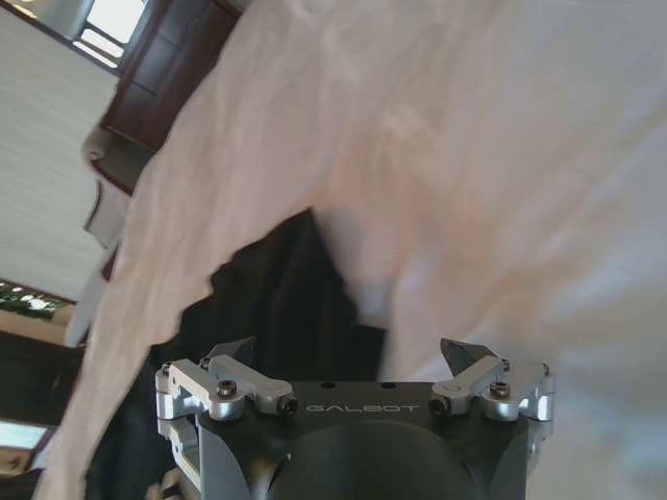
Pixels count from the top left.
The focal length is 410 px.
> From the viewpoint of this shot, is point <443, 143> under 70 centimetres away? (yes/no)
yes
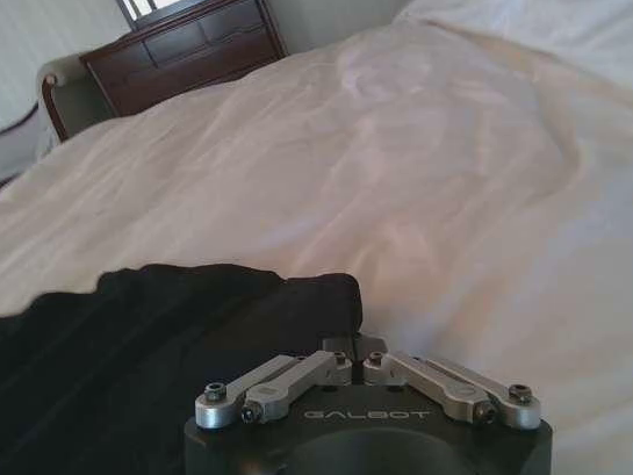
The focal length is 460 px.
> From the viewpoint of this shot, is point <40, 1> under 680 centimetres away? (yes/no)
yes
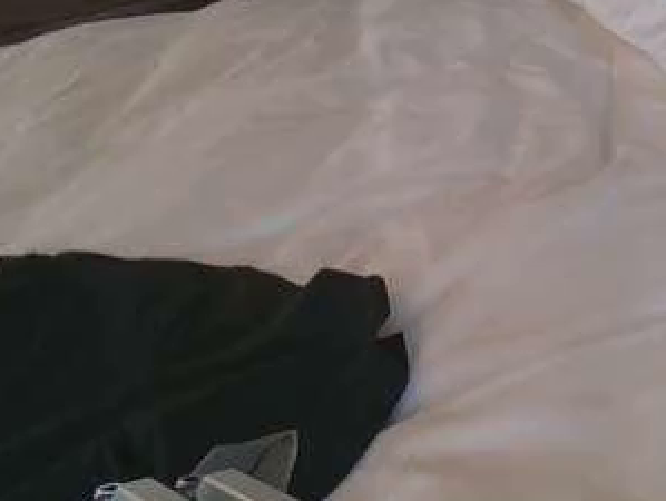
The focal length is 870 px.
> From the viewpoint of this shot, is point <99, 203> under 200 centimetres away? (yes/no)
yes
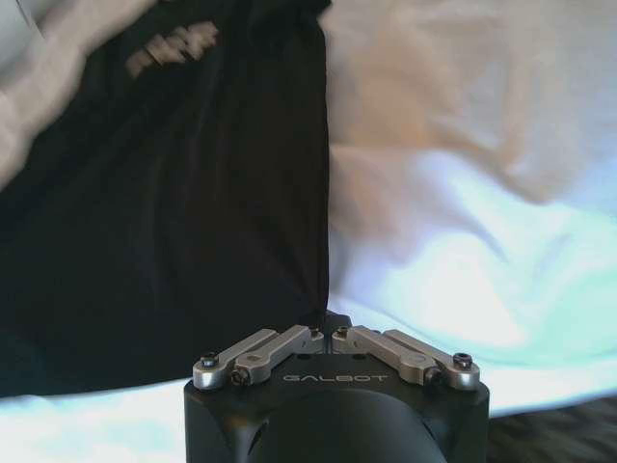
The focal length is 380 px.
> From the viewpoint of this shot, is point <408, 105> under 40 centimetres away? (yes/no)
yes
